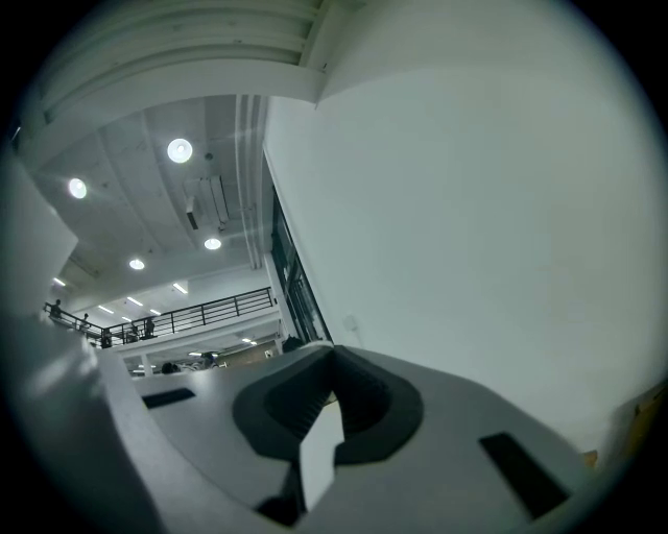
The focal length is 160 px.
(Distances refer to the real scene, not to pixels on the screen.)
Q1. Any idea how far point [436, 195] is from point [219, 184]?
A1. about 194.3in

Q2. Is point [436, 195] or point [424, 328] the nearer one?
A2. point [436, 195]

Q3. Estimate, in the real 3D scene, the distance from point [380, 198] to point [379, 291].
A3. about 15.2in

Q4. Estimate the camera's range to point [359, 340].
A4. about 35.1in

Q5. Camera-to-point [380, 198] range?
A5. about 21.8in

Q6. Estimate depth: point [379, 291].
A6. about 26.3in

